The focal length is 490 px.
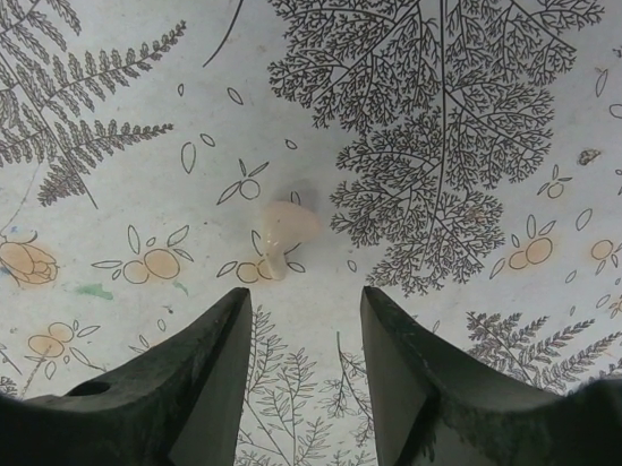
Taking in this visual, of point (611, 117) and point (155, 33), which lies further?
point (611, 117)

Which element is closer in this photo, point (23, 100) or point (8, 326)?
point (23, 100)

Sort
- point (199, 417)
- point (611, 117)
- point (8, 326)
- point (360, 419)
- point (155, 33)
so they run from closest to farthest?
point (199, 417)
point (155, 33)
point (611, 117)
point (8, 326)
point (360, 419)

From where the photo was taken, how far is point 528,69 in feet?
0.457

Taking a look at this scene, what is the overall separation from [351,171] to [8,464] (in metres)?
0.127

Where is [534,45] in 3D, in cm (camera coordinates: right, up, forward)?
(6.2, 5.2, 13.6)

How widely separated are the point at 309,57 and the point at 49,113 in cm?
7.4

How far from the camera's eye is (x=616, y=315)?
7.74 inches

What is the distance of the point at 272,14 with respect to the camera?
0.414 feet

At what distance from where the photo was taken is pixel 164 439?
0.062 m

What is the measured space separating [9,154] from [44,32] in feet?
0.126

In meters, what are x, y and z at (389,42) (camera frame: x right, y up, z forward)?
(0.021, 0.051, 0.132)

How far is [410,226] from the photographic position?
0.165 m

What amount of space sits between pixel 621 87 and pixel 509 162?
3.7 cm

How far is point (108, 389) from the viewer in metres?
0.072

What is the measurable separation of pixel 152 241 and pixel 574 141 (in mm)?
138

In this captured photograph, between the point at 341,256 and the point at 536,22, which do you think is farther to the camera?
the point at 341,256

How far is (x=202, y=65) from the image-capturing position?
0.432ft

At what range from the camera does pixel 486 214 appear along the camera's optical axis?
0.165 metres

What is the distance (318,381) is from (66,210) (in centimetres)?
11.8

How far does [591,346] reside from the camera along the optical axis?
0.206 meters

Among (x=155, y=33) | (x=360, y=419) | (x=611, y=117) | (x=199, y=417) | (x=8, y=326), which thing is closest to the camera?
(x=199, y=417)

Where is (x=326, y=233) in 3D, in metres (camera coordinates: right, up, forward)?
(0.005, 0.000, 0.164)
